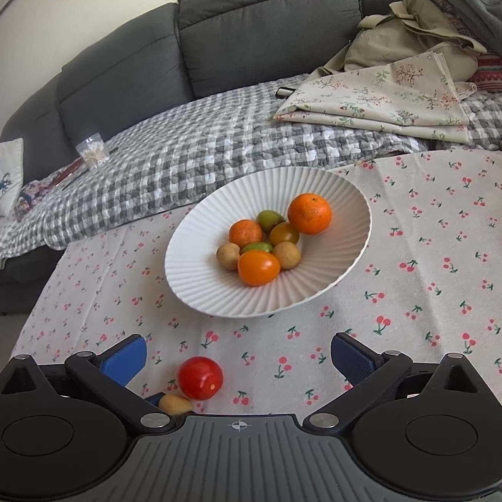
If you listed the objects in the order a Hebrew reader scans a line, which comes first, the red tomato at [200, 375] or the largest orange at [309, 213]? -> The largest orange.
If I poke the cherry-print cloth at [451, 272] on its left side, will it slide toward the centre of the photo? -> No.
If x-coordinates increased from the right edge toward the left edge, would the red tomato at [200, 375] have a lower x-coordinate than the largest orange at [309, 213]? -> No.
